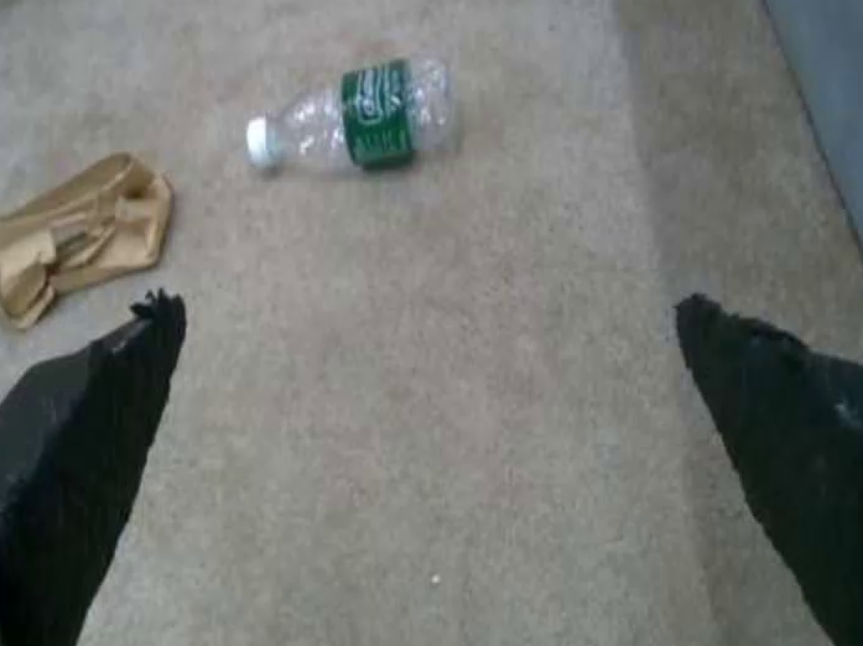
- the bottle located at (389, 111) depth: 0.493 m
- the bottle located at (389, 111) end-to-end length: 0.183 m
